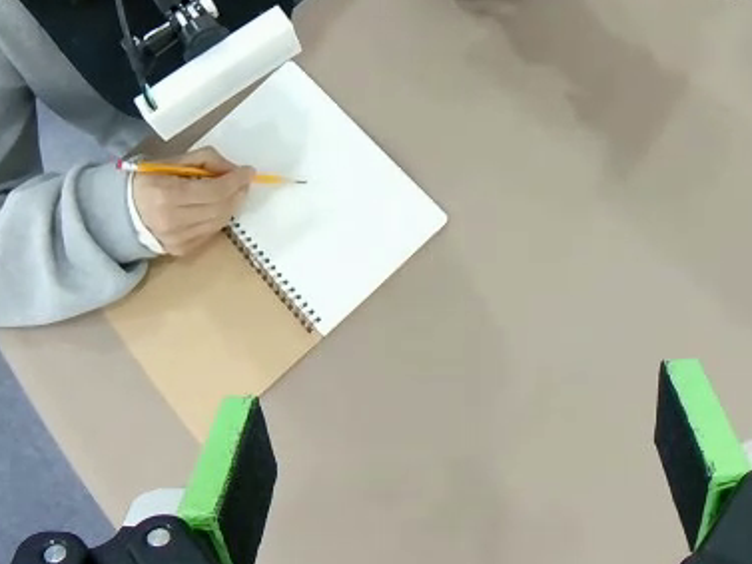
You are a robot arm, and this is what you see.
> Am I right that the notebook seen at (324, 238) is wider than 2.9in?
yep
